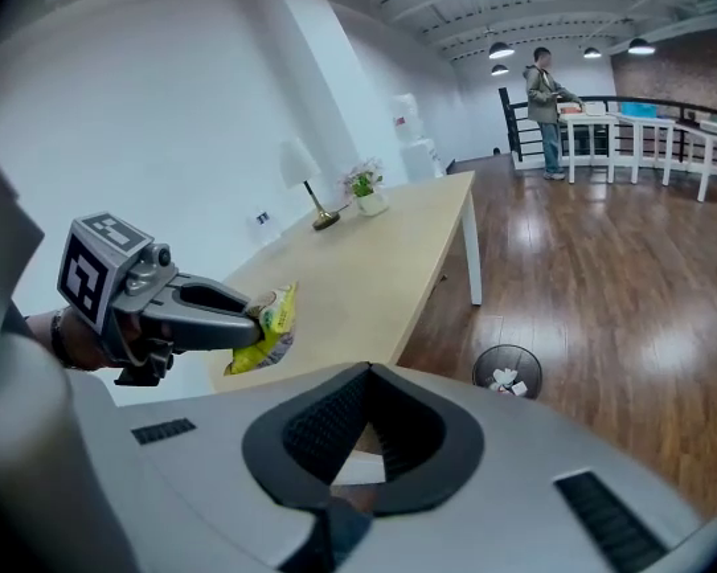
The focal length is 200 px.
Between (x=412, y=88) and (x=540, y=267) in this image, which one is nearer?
(x=540, y=267)

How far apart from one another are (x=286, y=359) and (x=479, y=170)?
12.696 feet

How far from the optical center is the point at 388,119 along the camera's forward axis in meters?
1.392

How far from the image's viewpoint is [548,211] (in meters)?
1.295

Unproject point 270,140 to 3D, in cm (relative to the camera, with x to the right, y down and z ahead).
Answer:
(-55.1, -86.6, 97.8)

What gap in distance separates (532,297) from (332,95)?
5.722ft

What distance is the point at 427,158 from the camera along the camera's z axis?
153.8 cm

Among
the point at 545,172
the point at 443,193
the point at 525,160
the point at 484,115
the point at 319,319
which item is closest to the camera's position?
the point at 319,319

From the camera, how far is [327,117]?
1.069m

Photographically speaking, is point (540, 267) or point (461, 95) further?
point (461, 95)

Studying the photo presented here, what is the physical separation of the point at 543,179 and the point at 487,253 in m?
1.743

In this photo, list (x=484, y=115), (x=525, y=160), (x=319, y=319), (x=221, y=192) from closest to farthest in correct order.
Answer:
(x=319, y=319) → (x=221, y=192) → (x=525, y=160) → (x=484, y=115)

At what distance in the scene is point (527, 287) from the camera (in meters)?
0.961

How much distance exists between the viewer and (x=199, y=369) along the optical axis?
745mm

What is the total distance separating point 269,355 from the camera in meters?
0.171

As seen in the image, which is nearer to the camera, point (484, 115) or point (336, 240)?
point (336, 240)

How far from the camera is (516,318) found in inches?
34.80

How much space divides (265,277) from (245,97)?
1120 mm

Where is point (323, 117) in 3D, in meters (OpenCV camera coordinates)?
(-0.260, -1.144, 1.077)

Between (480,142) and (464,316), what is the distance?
177.08 inches

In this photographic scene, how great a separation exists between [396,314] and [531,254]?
141.9 centimetres

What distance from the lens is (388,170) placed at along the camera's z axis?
4.765ft

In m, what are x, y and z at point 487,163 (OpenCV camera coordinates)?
(2.386, -2.256, 2.843)
